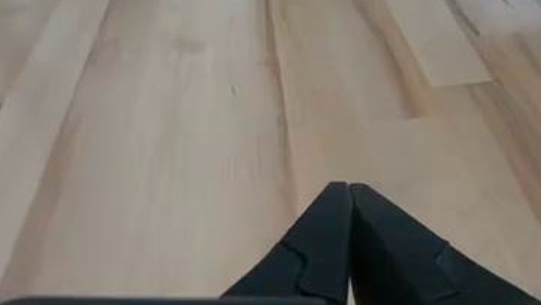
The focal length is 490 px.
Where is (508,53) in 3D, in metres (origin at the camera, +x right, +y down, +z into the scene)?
(0.162, -0.068, 0.313)

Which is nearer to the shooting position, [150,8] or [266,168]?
[266,168]

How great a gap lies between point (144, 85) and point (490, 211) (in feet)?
0.749

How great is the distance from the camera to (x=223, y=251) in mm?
231

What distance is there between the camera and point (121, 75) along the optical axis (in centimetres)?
34.1

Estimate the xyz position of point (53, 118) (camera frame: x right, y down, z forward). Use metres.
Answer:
(-0.136, -0.022, 0.315)

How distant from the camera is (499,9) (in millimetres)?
352

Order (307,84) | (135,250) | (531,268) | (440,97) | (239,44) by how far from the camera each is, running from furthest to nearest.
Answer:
(239,44), (307,84), (440,97), (135,250), (531,268)

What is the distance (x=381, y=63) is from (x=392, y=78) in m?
0.018

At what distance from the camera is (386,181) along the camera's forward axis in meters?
0.249

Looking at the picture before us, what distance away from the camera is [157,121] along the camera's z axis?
302mm

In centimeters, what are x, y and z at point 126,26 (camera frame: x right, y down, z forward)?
(-11.3, -10.1, 38.7)

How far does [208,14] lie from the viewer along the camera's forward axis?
38.8 centimetres

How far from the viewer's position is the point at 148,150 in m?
0.285

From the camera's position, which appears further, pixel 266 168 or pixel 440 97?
pixel 440 97

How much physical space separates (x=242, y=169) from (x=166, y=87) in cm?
9.6

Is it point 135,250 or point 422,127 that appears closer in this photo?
point 135,250

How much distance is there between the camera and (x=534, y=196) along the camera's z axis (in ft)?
0.757

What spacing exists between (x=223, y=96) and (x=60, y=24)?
0.588ft

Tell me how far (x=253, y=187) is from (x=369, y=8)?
196 mm

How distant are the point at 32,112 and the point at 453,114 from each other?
0.264 metres

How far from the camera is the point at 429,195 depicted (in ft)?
0.785

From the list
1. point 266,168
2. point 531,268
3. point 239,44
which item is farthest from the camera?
point 239,44
